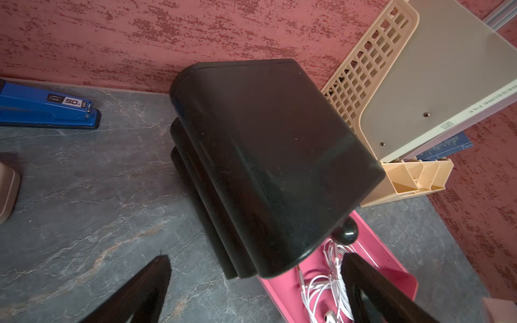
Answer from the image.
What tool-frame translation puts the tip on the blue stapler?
left: 0.293 metres, up: 0.029 metres, forward: 0.198 metres
